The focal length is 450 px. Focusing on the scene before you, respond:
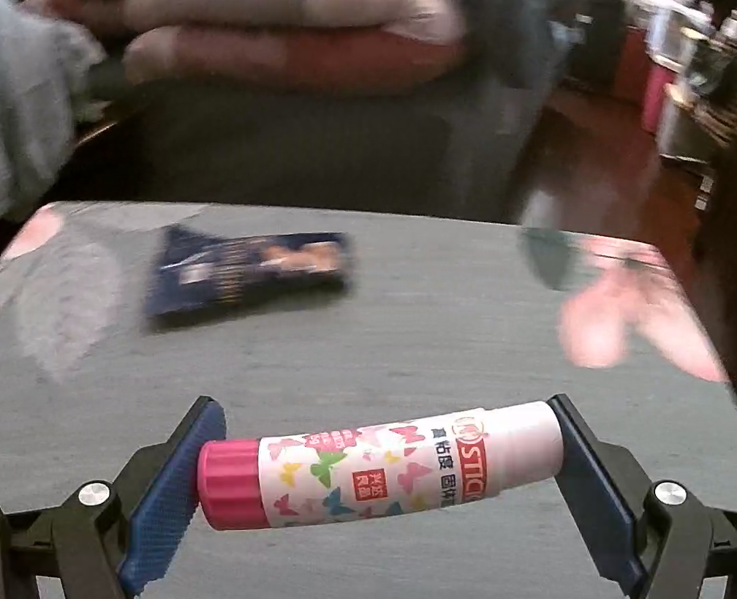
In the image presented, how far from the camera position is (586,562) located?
16.7 cm

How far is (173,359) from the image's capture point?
0.240 metres

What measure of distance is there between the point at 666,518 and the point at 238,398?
0.205 meters

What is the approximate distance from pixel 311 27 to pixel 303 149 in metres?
0.165

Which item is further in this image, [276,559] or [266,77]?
[266,77]

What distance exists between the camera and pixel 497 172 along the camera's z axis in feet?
2.819

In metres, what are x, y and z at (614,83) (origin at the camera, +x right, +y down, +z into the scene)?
(1.454, -1.267, 2.131)

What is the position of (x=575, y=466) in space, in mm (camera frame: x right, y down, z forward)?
(48, 39, 91)

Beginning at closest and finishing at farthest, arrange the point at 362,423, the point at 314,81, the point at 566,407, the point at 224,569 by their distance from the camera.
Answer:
1. the point at 566,407
2. the point at 224,569
3. the point at 362,423
4. the point at 314,81

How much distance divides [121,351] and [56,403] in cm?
5.3

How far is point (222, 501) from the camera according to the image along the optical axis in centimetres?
8.9

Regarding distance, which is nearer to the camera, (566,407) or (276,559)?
(566,407)

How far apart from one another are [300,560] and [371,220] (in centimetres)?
24.5

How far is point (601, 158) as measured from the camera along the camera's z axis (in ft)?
5.386

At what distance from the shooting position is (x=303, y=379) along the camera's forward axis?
0.237m

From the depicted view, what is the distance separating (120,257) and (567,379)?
0.316 m

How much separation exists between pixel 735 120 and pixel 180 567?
186.2 cm

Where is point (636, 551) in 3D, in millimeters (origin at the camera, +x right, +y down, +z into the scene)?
(46, 45, 59)

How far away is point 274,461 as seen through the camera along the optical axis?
9.3 centimetres

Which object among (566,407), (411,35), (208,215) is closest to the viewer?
(566,407)

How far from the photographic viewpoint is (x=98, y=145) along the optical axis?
627 mm

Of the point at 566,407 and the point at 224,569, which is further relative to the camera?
the point at 224,569

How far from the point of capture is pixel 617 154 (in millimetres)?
1697
